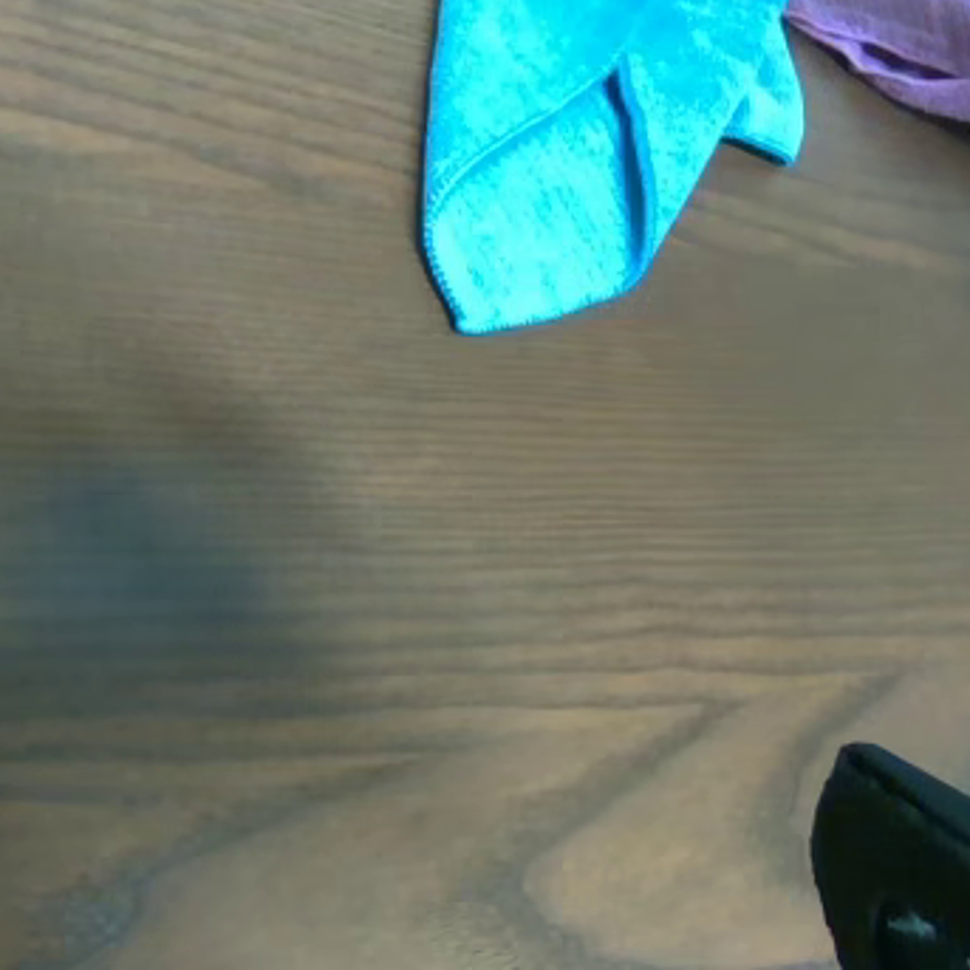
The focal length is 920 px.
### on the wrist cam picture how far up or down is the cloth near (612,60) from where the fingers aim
Up: 2.1 in.

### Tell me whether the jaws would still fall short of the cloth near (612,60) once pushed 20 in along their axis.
No.

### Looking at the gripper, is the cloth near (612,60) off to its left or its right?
Right.

